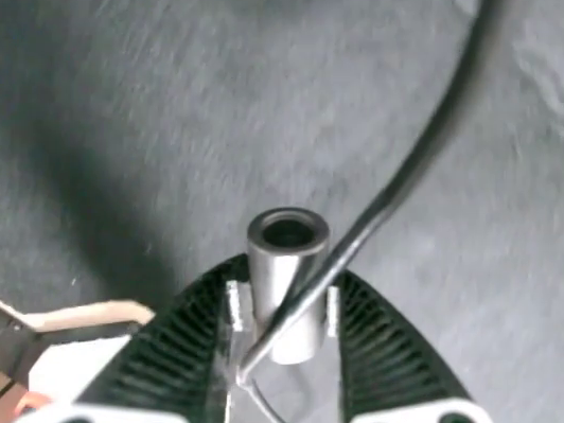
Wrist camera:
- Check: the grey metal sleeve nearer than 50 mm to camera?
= No
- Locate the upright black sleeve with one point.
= Not found
